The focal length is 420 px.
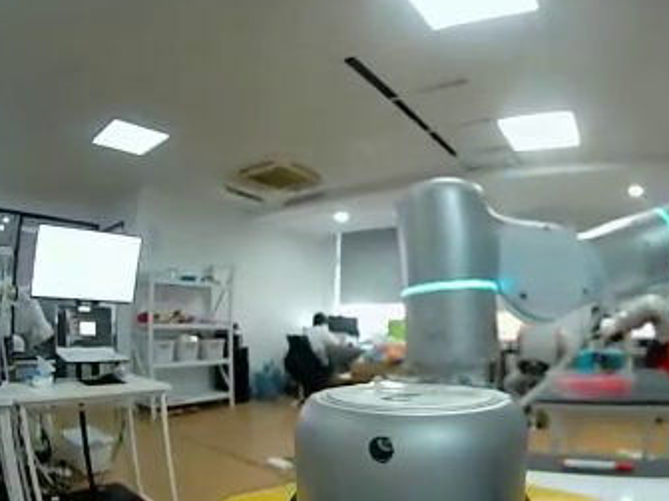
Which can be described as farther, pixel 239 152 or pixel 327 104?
pixel 239 152

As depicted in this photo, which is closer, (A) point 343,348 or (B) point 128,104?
(B) point 128,104

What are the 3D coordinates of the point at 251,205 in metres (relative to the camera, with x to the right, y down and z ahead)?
(-1.107, -0.606, 5.543)

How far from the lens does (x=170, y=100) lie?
2.944 metres

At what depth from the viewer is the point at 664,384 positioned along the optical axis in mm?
1466

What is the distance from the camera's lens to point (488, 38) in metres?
2.126

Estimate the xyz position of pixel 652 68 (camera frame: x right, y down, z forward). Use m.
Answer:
(1.906, -1.272, 1.945)

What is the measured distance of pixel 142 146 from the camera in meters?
3.603

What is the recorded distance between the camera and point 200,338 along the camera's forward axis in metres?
4.778

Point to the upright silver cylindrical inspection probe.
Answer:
[409, 496]

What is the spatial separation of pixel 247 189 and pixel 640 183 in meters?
4.394

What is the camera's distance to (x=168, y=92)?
9.267ft

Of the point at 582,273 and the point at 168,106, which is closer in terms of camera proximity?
the point at 582,273

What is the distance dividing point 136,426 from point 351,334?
3181mm

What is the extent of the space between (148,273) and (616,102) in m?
4.636

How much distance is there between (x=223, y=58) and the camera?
97.59 inches

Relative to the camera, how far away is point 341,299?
596.2 cm

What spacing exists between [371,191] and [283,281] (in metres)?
1.894
